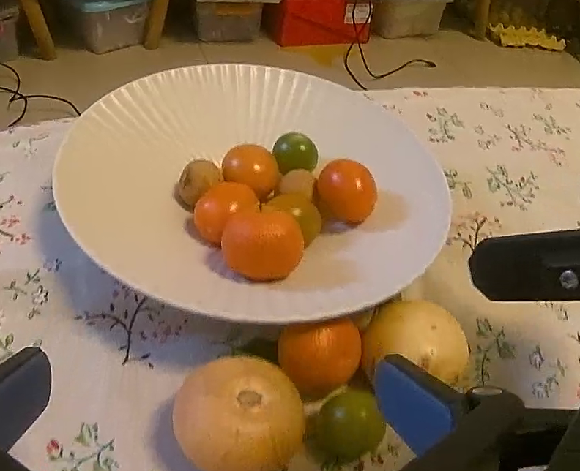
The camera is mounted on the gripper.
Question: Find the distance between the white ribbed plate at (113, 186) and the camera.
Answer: 277mm from the camera.

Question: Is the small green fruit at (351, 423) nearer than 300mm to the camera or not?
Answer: yes

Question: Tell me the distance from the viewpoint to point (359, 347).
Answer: Estimated at 235mm.

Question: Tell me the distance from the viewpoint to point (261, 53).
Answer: Around 1137mm.

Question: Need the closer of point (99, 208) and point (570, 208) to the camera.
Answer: Point (99, 208) is nearer.

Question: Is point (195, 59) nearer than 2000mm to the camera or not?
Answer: yes

